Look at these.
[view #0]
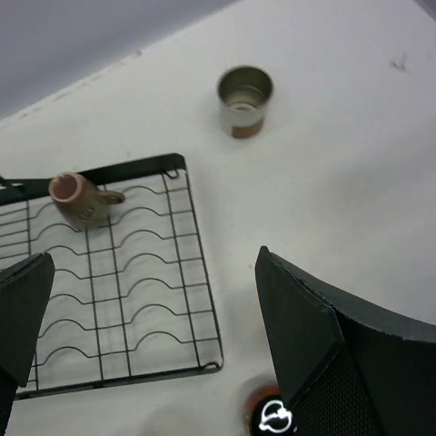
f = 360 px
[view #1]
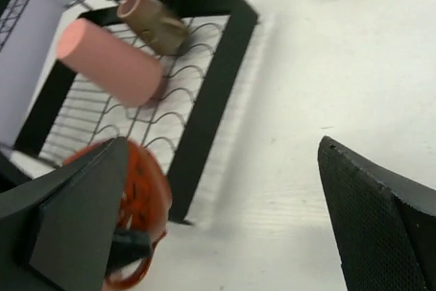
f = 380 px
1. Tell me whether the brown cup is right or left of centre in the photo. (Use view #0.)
left
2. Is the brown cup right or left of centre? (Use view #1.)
left
